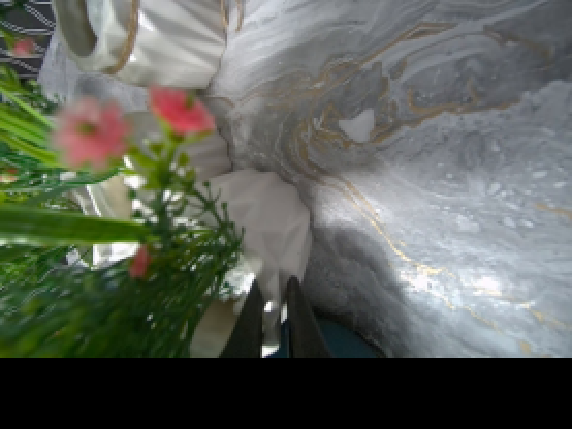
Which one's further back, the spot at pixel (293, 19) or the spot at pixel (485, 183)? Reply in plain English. The spot at pixel (293, 19) lies farther out.
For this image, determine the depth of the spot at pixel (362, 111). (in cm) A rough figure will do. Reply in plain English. 12 cm.
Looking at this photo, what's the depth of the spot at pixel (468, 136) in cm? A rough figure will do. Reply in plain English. 10 cm or so.
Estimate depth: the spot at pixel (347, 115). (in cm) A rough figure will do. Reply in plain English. It's about 13 cm away.
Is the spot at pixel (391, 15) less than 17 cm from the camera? yes
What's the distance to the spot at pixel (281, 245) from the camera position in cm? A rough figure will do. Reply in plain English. Looks like 10 cm.
